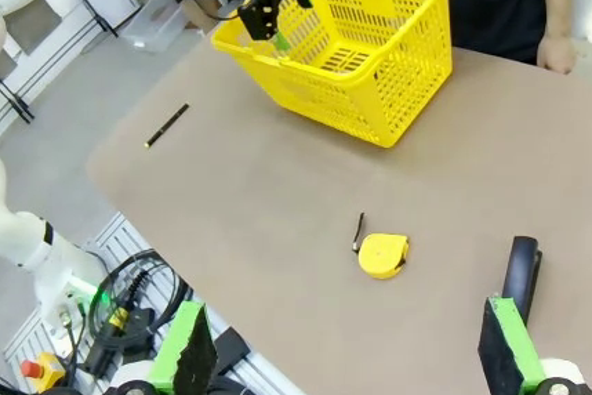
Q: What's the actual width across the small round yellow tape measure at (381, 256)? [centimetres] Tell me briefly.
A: Maybe 6.4 centimeters.
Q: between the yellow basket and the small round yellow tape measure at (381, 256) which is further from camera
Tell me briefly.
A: Farther: the yellow basket
